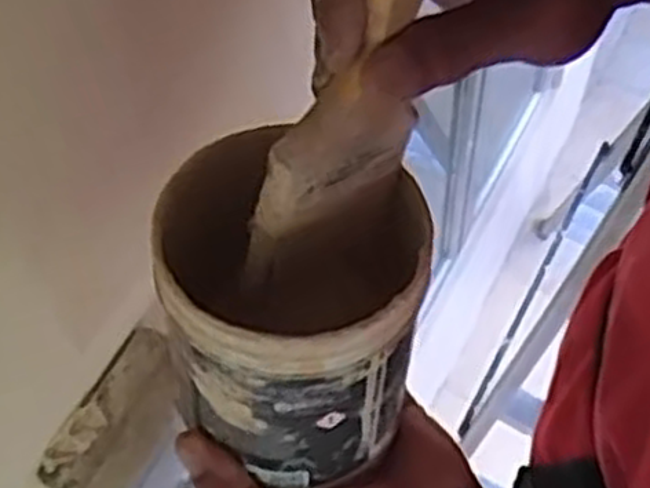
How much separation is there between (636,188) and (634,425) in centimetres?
65.1

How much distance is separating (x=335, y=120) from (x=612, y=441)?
0.624 ft

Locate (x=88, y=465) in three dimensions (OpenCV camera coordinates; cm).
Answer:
(-14.3, 13.4, 62.8)

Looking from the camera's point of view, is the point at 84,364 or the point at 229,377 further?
the point at 84,364

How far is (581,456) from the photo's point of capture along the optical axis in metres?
0.505

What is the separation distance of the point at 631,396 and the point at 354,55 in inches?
7.52

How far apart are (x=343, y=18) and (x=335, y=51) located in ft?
0.038

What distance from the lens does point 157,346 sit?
655 mm

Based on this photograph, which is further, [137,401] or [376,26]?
[137,401]

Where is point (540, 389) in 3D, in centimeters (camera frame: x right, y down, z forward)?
(30.0, 20.0, 137.3)

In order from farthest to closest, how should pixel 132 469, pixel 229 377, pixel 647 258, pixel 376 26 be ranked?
pixel 132 469, pixel 647 258, pixel 229 377, pixel 376 26

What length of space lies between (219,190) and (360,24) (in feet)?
0.387

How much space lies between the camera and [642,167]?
994mm

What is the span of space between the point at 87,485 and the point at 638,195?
0.641 m

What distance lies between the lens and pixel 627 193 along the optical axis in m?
1.022

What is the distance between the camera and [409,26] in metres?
0.314

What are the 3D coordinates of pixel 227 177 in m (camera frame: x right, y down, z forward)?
(-0.039, -0.027, 0.400)

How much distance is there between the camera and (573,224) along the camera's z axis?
177.2 cm

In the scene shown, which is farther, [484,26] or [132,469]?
[132,469]

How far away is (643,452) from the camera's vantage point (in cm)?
38.5

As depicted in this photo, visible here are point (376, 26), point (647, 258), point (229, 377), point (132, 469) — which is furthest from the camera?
point (132, 469)

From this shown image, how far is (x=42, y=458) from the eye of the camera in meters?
0.627

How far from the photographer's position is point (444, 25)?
31.7 centimetres
